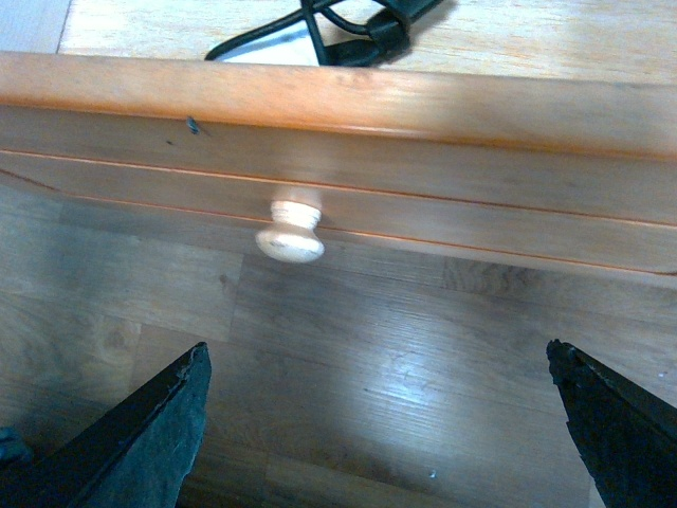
sensor-to-point column 417, row 225 distance: 15.2 cm
measured distance point column 417, row 225 to point column 217, row 421: 43.2 cm
camera proximity point column 114, row 33 vs point column 112, row 283: Point column 114, row 33
